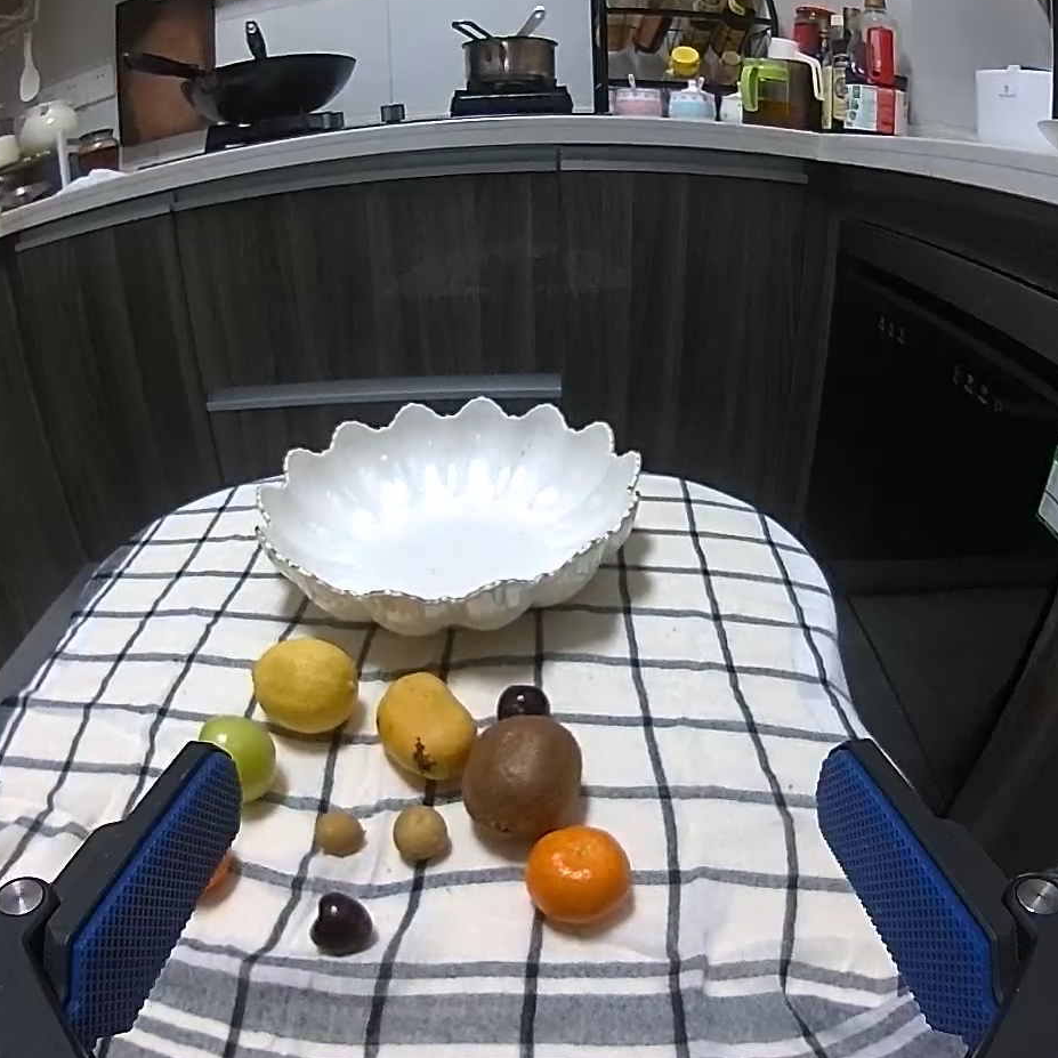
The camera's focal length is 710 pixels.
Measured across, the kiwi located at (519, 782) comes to 2.1 inches.
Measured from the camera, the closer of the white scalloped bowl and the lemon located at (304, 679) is the lemon.
